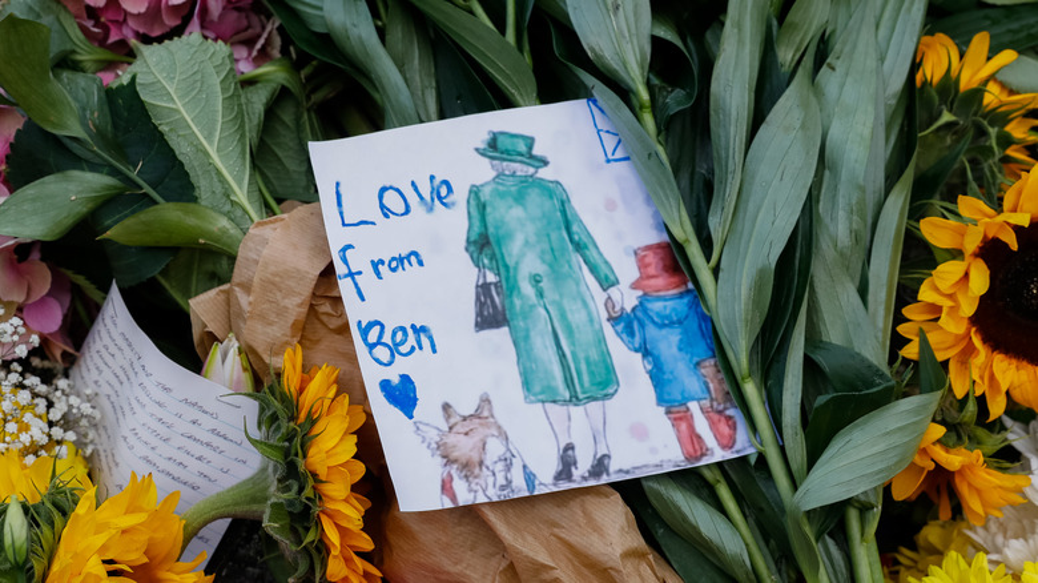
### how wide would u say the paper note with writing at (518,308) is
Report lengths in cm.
15.9 cm.

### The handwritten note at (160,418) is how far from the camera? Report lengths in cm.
50.7 cm.

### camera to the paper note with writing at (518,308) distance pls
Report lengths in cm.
49.4 cm.

